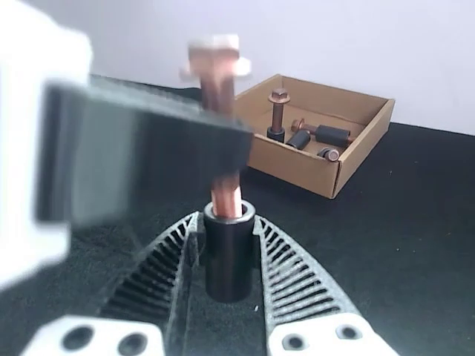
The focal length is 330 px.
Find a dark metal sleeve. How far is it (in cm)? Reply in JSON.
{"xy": [230, 237], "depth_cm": 12.1}
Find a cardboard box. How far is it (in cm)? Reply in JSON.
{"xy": [364, 114], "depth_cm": 40.2}
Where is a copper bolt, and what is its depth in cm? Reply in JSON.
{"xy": [279, 96], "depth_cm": 30.5}
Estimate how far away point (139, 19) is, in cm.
49.1
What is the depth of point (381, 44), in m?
0.39
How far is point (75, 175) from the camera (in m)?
0.07
